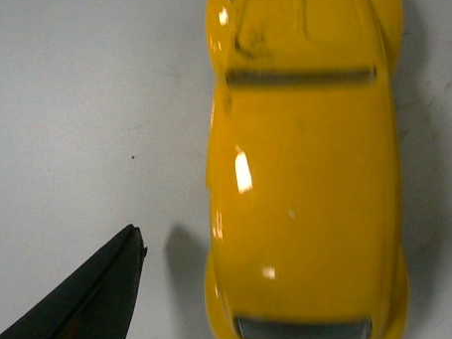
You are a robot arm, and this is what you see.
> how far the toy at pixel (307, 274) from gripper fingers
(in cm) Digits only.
2.6
